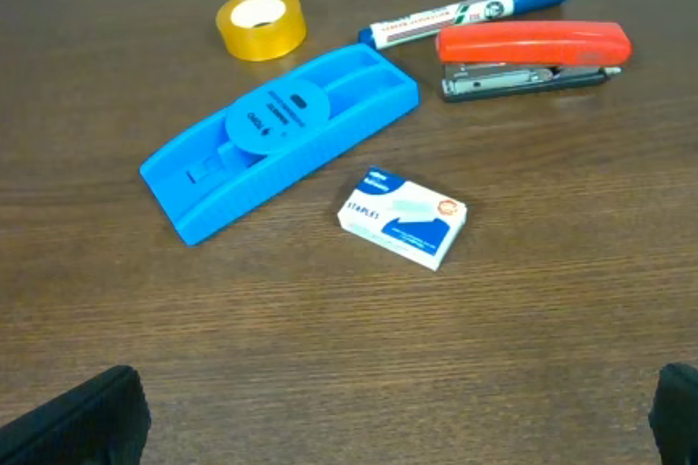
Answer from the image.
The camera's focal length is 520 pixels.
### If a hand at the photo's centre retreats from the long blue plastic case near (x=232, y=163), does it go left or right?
right

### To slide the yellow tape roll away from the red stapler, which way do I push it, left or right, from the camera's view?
left

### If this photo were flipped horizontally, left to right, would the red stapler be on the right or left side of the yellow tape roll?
left

